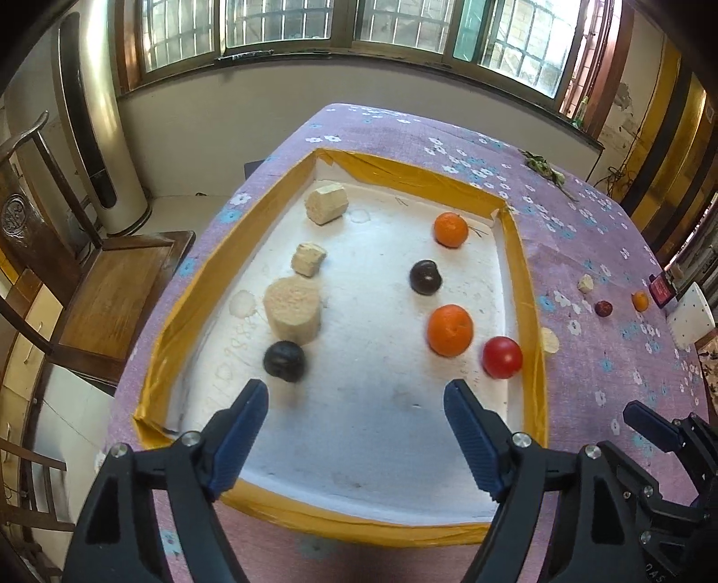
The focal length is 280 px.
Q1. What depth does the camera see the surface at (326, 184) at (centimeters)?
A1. I'd say 30 cm.

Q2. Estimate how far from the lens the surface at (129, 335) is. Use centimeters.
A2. 44 cm from the camera.

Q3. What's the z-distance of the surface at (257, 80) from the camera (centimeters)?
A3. The camera is 90 cm from the surface at (257, 80).

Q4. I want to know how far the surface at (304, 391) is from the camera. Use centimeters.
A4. 16 cm.

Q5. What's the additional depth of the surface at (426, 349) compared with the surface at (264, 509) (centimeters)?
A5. 10 cm behind.

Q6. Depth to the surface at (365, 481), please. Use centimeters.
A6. Approximately 14 cm.

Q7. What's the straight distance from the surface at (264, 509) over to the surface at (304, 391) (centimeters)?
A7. About 8 cm, straight-line.

